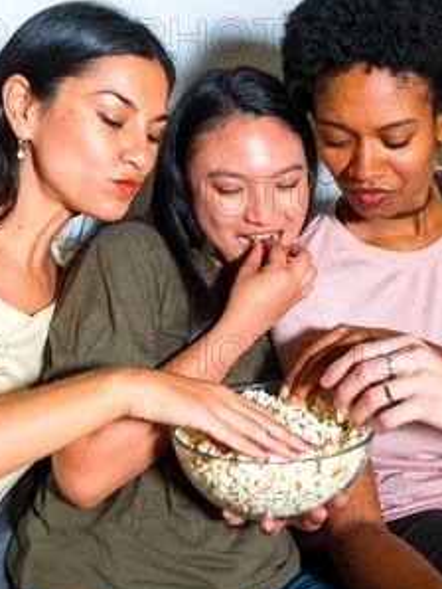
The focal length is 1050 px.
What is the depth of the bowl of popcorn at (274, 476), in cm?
125.6
